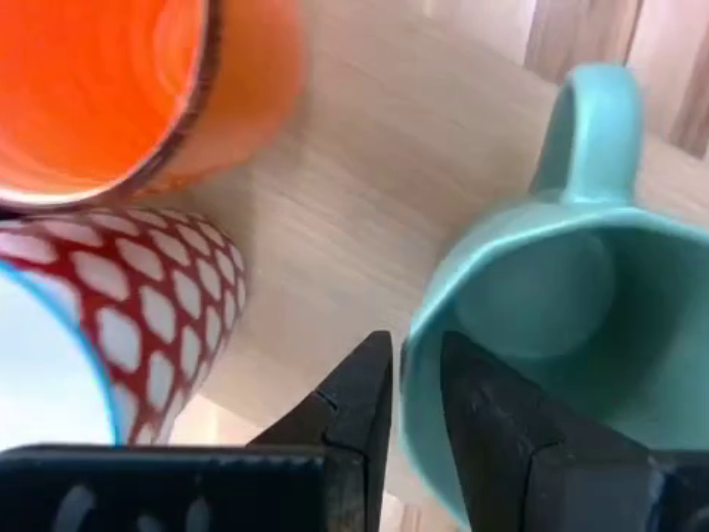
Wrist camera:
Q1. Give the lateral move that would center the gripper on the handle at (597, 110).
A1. Just about 4 centimetres to the right.

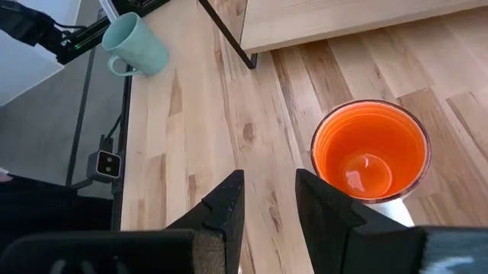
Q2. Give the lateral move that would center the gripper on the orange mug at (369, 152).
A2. Just about 12 centimetres to the right.

